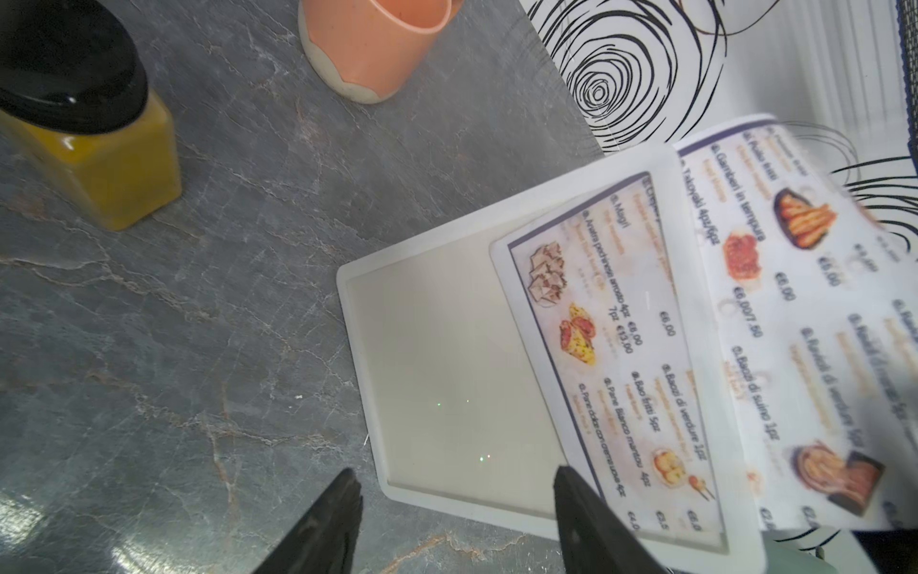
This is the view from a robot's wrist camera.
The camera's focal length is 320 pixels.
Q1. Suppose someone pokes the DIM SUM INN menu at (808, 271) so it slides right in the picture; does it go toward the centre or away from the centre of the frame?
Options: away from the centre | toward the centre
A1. away from the centre

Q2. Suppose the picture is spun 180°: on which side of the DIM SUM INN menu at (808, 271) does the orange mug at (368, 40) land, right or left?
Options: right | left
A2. right

